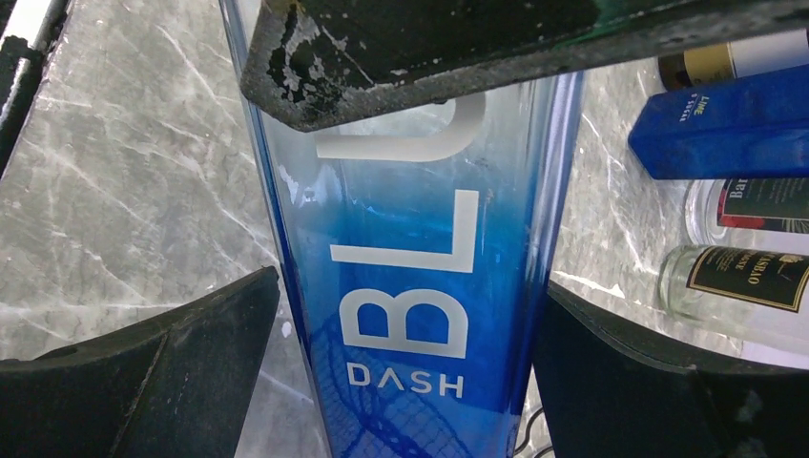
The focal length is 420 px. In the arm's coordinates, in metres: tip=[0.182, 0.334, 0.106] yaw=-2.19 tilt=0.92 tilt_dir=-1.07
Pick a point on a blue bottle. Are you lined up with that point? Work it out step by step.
Blue bottle: at (726, 129)
Where the gripper would land if lowered vertically: (315, 249)
Error right in the image ~ 0.289 m
Error up in the image ~ 0.079 m
Image right, in the arm's axes = (cos(yaw), sin(yaw)) = (cos(-2.19), sin(-2.19)) = (-0.580, -0.814)
Image up, in the arm's axes = (-sin(yaw), cos(yaw)) = (0.814, -0.580)
Move = error right * image right + error up * image up = 0.289 * (-0.580, -0.814) + 0.079 * (0.814, -0.580) = (-0.103, -0.281) m
Goal = tip + move = (0.182, 0.334) + (-0.103, -0.281) = (0.079, 0.053) m
Distance to move = sqrt((-0.103)**2 + (-0.281)**2) = 0.299 m
Lined up (within 0.02 m)? 0.299 >= 0.02, so no
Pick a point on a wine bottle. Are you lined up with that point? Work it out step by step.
Wine bottle: at (732, 290)
Where the gripper would land if lowered vertically: (315, 249)
Error right in the image ~ 0.341 m
Error up in the image ~ -0.051 m
Image right, in the arm's axes = (cos(yaw), sin(yaw)) = (cos(-2.19), sin(-2.19)) = (-0.580, -0.814)
Image up, in the arm's axes = (-sin(yaw), cos(yaw)) = (0.814, -0.580)
Move = error right * image right + error up * image up = 0.341 * (-0.580, -0.814) + (-0.051) * (0.814, -0.580) = (-0.239, -0.248) m
Goal = tip + move = (0.182, 0.334) + (-0.239, -0.248) = (-0.057, 0.086) m
Distance to move = sqrt((-0.239)**2 + (-0.248)**2) = 0.344 m
Lined up (within 0.02 m)? 0.344 >= 0.02, so no
